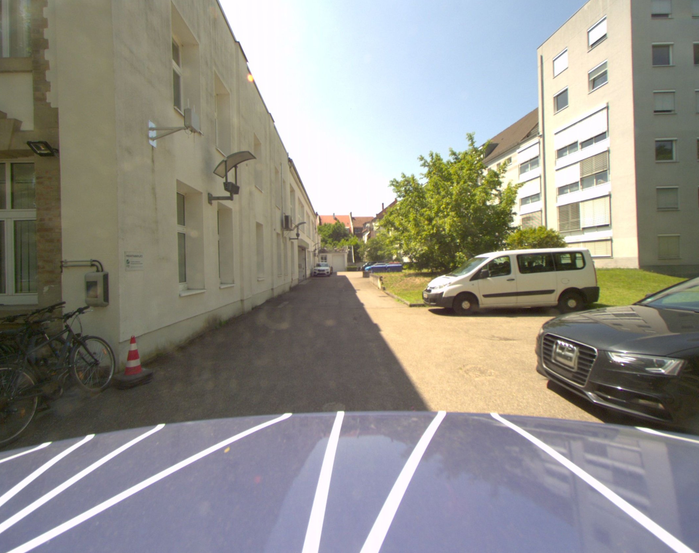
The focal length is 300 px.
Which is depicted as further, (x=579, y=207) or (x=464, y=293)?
(x=579, y=207)

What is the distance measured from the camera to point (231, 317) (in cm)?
869

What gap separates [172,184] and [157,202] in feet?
2.12

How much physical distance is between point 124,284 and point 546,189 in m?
31.0

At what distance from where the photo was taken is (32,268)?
482 centimetres

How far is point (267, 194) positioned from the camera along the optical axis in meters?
13.5

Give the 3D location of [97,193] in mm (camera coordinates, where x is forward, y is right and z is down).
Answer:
(3995, -3502, -1146)

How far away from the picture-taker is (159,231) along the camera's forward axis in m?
5.16

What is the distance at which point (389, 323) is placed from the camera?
28.2ft

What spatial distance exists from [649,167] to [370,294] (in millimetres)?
19698

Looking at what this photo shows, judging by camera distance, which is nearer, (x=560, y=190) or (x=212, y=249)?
(x=212, y=249)

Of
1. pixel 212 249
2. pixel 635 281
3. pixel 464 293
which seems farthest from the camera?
pixel 635 281

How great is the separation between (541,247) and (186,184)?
76.9ft

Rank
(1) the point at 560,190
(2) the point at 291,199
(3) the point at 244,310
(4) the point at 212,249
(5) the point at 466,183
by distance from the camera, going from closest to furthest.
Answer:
(4) the point at 212,249, (3) the point at 244,310, (5) the point at 466,183, (2) the point at 291,199, (1) the point at 560,190

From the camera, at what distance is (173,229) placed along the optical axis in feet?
18.6

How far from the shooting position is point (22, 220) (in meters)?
4.32

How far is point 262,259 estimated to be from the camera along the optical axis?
1250 cm

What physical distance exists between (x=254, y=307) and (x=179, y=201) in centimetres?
522

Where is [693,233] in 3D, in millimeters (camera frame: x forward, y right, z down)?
(19663, 21818, -2756)

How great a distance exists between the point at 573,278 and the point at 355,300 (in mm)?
8207

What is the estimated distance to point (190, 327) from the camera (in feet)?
20.7

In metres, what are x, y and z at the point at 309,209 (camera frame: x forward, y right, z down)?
(34.16, -4.76, -7.71)
